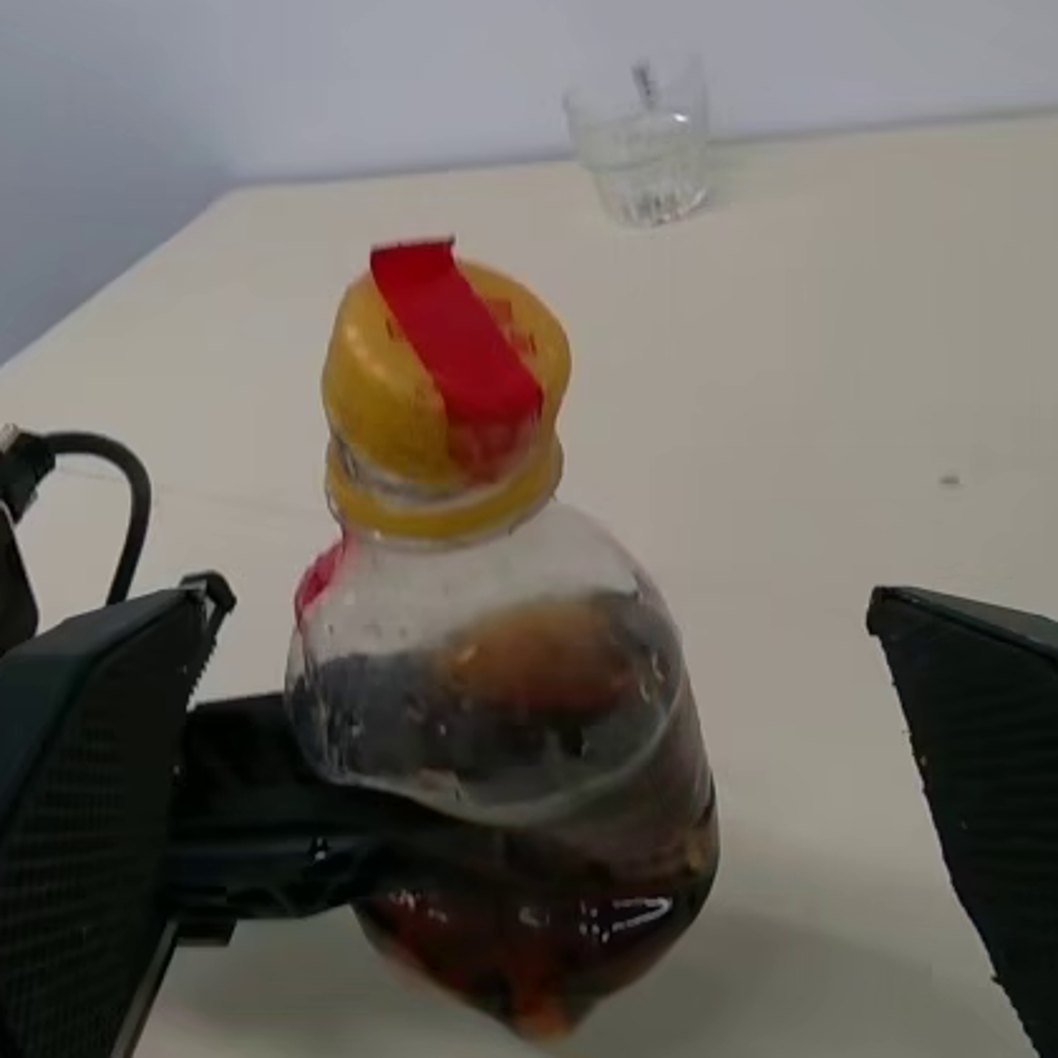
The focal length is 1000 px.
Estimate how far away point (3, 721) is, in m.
0.07
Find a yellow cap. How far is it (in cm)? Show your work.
Position in the image: (447, 371)
Endpoints: (323, 390), (565, 390)
Apparent size = 565 - 323 = 242 px
Real size ~ 2.8 cm
Depth = focal length * real size / apparent size = 1000 * 2.8 / 242 = 11.6 cm
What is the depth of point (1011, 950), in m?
0.08
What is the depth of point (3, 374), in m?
0.80
